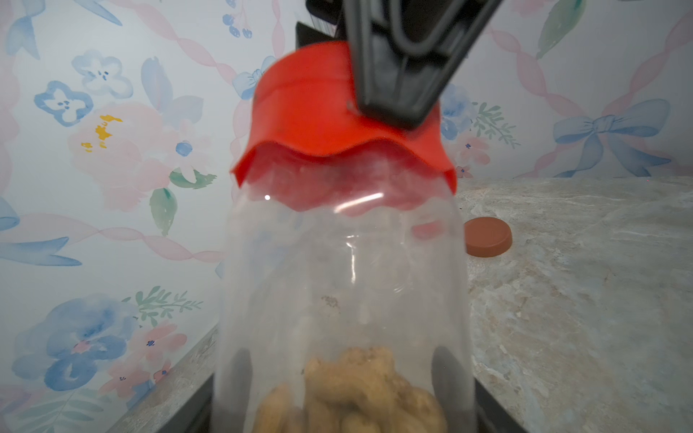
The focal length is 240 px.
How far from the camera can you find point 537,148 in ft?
1.744

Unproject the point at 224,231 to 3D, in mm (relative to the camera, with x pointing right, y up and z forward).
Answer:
(-277, -24, 572)

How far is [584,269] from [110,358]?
800 mm

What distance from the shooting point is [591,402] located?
0.777 feet

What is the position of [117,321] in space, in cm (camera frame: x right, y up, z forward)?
(-42.3, -17.8, 45.6)

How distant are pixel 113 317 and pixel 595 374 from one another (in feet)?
2.359

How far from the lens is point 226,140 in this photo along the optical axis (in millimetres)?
556

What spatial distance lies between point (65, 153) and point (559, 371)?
0.742m

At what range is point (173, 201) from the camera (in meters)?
0.498

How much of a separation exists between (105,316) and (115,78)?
0.399 metres

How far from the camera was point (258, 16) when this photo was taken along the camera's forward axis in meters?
0.577

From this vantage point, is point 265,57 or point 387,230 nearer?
point 387,230

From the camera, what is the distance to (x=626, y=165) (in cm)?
46.0

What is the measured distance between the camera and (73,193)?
402 millimetres

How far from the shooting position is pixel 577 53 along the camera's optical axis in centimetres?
42.2

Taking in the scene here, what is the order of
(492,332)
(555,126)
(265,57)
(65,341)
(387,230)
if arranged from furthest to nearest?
(265,57) > (555,126) > (65,341) > (492,332) > (387,230)

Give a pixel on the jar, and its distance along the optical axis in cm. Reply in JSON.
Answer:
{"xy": [345, 285], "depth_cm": 5.7}

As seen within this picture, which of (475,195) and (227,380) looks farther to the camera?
(475,195)
